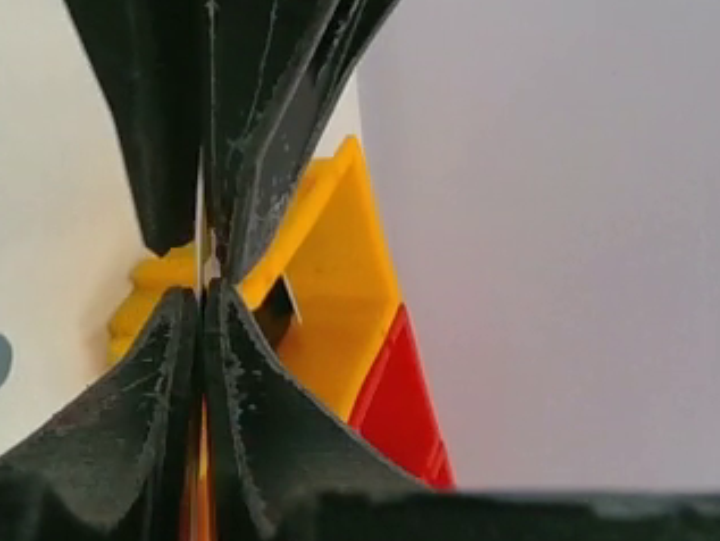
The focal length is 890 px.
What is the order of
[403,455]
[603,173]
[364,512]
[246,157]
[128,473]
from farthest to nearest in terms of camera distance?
1. [603,173]
2. [403,455]
3. [246,157]
4. [128,473]
5. [364,512]

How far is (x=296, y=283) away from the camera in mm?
539

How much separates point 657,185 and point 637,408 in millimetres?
163

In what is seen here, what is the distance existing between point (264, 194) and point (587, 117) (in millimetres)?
548

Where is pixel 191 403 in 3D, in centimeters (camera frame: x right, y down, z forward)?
(-1.9, 1.5, 9.8)

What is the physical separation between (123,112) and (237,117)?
22 mm

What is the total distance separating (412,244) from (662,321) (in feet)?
0.618

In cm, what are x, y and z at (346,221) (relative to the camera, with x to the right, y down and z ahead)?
(-0.9, -2.8, 51.2)

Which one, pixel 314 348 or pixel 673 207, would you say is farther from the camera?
pixel 673 207

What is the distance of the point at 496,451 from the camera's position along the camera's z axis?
0.742 meters

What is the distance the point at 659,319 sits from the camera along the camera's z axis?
0.670 meters

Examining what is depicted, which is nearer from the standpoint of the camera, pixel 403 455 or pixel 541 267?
pixel 403 455

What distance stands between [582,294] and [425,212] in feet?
0.428

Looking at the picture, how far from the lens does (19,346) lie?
36.5cm

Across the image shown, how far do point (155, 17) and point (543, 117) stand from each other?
572 mm

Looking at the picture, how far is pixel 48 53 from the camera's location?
37.8cm

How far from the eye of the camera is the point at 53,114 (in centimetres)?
38.1

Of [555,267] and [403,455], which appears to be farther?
[555,267]

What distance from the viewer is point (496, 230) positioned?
701 millimetres

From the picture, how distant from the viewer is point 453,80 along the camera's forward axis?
68.6 cm

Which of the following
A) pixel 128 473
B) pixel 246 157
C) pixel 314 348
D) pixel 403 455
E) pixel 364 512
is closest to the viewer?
pixel 364 512

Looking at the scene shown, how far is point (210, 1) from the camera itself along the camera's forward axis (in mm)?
122

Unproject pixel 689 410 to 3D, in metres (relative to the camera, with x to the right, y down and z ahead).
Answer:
(0.228, 0.096, 0.676)
